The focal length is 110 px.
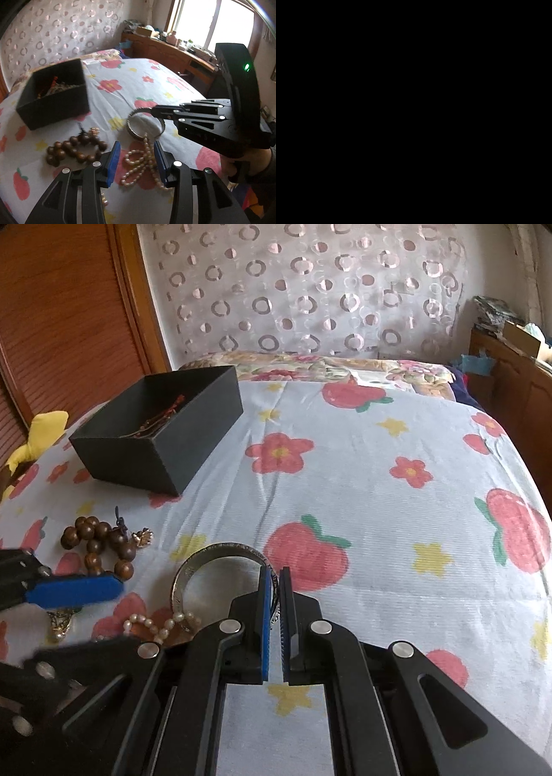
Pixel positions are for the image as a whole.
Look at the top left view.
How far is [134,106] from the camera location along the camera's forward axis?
0.652ft

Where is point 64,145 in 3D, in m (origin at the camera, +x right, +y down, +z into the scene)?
(-0.088, 0.034, 0.102)

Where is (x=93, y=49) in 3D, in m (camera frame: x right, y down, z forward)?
(-0.824, -1.269, 1.566)

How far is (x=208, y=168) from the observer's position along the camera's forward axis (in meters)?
0.063

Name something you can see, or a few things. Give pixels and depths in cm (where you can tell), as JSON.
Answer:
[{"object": "black open box", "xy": [52, 105], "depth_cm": 11.5}, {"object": "silver bangle", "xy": [136, 133]}, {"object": "pearl strand", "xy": [139, 162]}, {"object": "brown wooden bead bracelet", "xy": [76, 151]}]

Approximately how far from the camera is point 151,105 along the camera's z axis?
0.686 feet

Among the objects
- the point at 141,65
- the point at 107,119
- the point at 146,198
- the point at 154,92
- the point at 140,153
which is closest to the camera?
the point at 146,198

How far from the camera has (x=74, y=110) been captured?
0.148 meters

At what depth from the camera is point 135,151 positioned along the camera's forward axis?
0.139m

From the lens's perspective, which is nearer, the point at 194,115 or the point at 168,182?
the point at 168,182

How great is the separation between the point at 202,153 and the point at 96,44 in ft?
7.047

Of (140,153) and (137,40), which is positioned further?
(137,40)

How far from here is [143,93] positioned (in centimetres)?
23.1

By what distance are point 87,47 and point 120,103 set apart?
199.2 centimetres

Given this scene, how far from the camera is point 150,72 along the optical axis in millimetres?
312

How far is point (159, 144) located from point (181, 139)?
82mm

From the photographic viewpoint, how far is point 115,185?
0.106 metres

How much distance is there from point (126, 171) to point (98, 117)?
0.314 feet
